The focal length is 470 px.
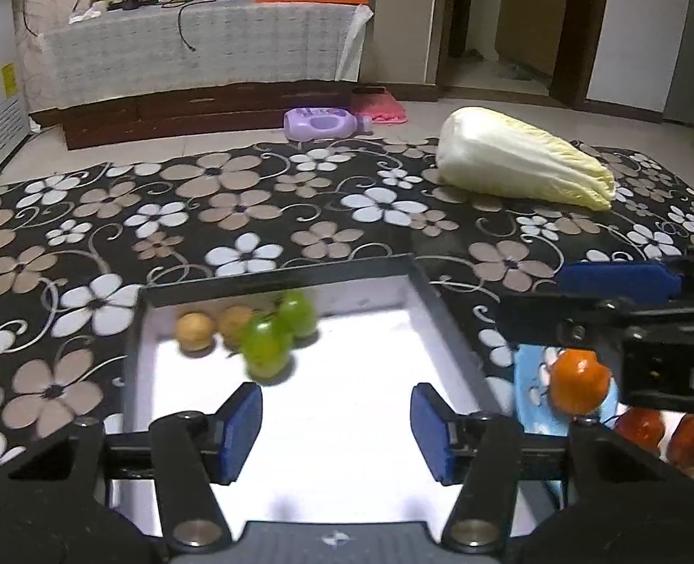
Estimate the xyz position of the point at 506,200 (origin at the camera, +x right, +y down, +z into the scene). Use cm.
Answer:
(16.4, -8.4, 45.9)

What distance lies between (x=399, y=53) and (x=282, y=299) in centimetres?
206.3

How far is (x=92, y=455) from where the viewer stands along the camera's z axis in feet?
0.253

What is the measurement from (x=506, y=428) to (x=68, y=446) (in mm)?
96

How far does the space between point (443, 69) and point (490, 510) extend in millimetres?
2375

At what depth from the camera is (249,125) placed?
1685 mm

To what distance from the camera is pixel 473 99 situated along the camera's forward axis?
91.94 inches

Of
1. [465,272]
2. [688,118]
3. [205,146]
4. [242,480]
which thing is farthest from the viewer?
[688,118]

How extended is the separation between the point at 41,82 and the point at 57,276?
78.63 inches

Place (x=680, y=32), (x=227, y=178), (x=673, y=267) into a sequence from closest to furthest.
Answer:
(x=673, y=267)
(x=227, y=178)
(x=680, y=32)

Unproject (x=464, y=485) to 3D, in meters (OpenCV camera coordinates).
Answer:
(0.021, 0.036, 0.076)

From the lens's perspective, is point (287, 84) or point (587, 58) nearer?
point (287, 84)

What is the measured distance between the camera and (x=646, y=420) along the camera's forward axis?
0.211 m

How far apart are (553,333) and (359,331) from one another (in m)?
0.157

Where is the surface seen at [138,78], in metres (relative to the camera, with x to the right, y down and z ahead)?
(-0.753, -0.742, 1.469)

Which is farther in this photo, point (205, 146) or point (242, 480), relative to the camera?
point (205, 146)

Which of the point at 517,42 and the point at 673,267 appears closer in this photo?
the point at 673,267

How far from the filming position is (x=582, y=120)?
2299 millimetres

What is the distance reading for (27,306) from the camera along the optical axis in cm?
29.6

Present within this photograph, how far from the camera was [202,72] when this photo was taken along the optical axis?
4.981ft

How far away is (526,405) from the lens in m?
0.232

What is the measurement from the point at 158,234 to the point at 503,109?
2.261 m

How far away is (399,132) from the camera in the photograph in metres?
1.785
